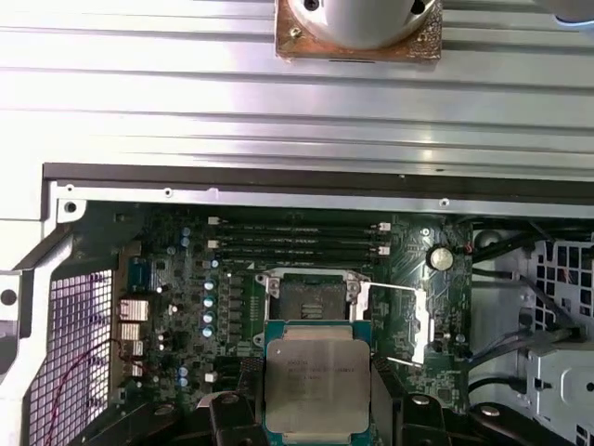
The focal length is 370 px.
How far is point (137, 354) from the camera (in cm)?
31.6
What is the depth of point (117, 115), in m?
0.357
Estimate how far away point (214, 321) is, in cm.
33.0
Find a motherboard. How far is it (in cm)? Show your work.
Position in the image: (219, 274)
Endpoints: (120, 306), (469, 312)
Apparent size = sqrt((469 - 120)^2 + (312 - 306)^2) = 349 px
Physical size ≈ 30.3 cm
Depth = focal length * physical size / apparent size = 370 * 30.3 / 349 = 32.1 cm
